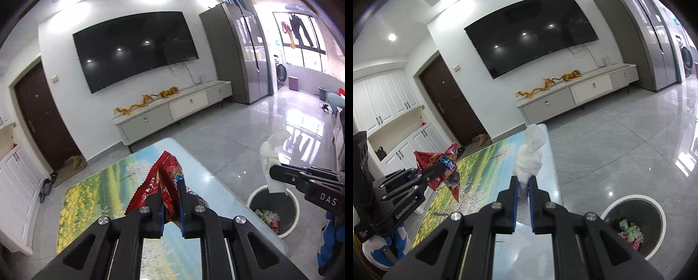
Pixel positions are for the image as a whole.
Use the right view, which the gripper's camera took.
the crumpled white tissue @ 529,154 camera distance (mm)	121
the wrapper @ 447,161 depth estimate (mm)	177
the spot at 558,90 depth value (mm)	1328
